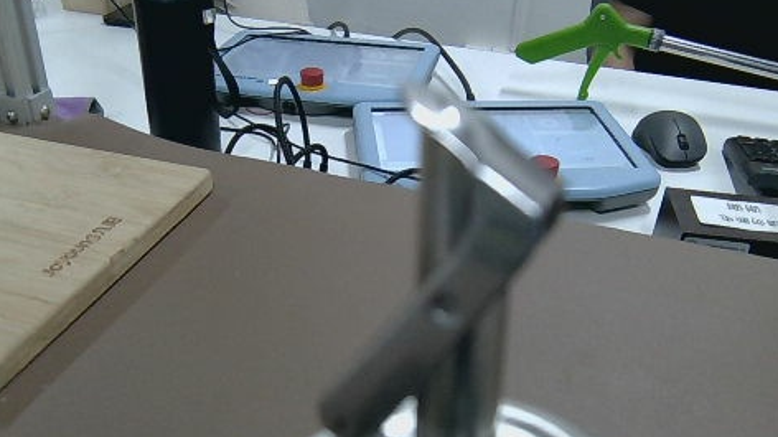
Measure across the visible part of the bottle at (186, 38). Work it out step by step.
Actual size ≈ 7.0 cm
Opposite edges: (138, 43), (214, 36)
Size in pixels = √((214 - 138)² + (43 - 36)²) = 76 px
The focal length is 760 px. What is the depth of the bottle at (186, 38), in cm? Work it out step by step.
Depth = focal length · actual size / size in pixels = 760 · 7.0 / 76 = 70.0 cm
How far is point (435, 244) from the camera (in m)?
0.16
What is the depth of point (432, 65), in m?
1.03
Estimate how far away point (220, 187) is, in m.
0.55
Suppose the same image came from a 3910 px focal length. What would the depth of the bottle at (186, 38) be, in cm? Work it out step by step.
Depth = focal length · actual size / size in pixels = 3910 · 7.0 / 76 = 360.1 cm
